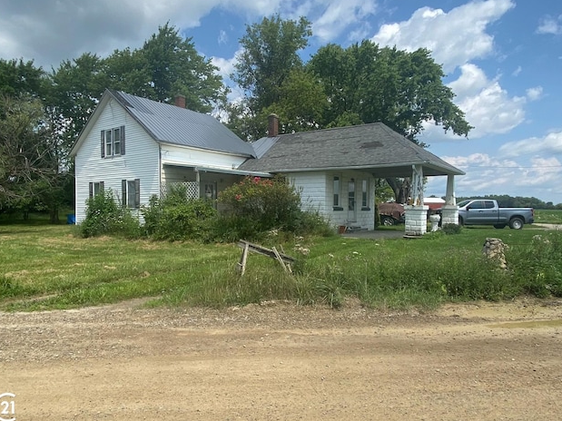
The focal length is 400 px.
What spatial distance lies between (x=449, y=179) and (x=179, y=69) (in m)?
36.4

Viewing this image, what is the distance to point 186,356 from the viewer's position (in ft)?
13.5

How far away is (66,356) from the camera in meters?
4.12

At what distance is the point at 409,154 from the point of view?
16421 millimetres

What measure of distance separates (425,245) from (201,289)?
897 cm

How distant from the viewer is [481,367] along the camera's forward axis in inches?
153

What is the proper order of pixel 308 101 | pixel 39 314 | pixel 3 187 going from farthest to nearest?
pixel 308 101 > pixel 3 187 > pixel 39 314

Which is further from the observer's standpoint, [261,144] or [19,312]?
[261,144]

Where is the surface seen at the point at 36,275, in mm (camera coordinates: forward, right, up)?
(8613, -5239, -1393)

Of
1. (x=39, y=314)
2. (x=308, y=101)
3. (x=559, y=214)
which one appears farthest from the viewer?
(x=559, y=214)

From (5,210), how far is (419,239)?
35.8 m

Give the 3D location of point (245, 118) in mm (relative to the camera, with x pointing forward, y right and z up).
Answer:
(41557, -3643, 9492)

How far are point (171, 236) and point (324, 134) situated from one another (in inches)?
417

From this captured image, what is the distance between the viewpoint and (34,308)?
6.12m

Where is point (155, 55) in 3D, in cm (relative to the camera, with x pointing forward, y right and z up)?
(4599, -1430, 1767)

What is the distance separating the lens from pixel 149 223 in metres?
16.9

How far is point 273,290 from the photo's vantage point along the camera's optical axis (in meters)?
6.38

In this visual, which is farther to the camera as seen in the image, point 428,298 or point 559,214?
point 559,214

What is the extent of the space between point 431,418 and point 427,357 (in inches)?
49.4

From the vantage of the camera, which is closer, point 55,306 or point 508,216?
point 55,306

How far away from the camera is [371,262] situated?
25.7ft

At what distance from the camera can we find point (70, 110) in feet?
135

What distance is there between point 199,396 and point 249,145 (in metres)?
22.8
